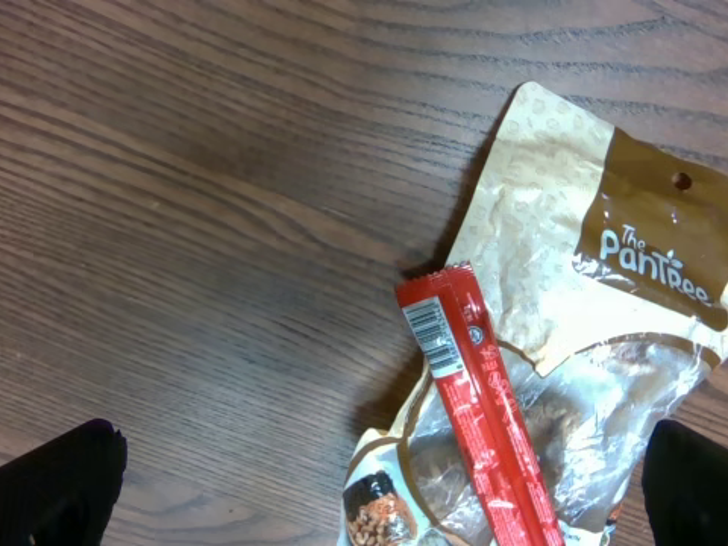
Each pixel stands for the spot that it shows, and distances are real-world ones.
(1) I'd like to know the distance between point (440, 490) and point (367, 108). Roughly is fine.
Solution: 165 millimetres
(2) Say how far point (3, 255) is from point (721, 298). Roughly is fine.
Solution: 307 millimetres
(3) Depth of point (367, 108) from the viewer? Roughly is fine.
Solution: 198 millimetres
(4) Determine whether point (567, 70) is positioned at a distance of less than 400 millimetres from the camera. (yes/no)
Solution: Yes
